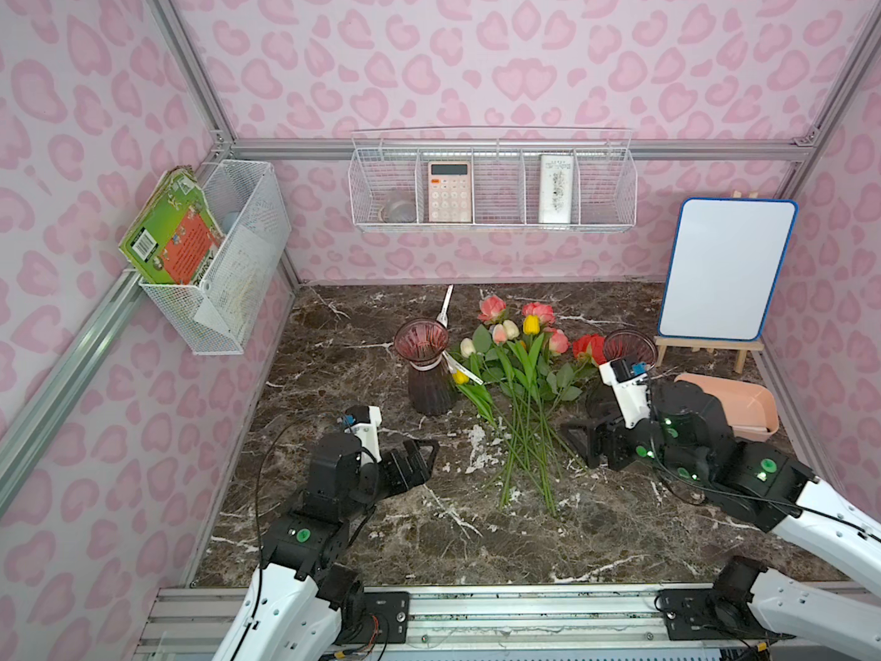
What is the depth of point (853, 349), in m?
0.912
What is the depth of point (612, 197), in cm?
103.6
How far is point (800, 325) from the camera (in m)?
1.055
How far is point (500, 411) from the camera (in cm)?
98.1
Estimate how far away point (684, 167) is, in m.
1.028
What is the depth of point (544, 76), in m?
0.887
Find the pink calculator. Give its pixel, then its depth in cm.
(449, 182), 95.8 cm
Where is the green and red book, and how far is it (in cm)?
(178, 236), 73.8 cm
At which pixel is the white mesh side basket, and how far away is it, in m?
(215, 311), 0.732 m
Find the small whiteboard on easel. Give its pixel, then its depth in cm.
(720, 291), 95.6 cm
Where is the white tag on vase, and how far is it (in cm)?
(463, 370), 94.9 cm
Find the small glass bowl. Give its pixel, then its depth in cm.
(403, 211), 96.9 cm
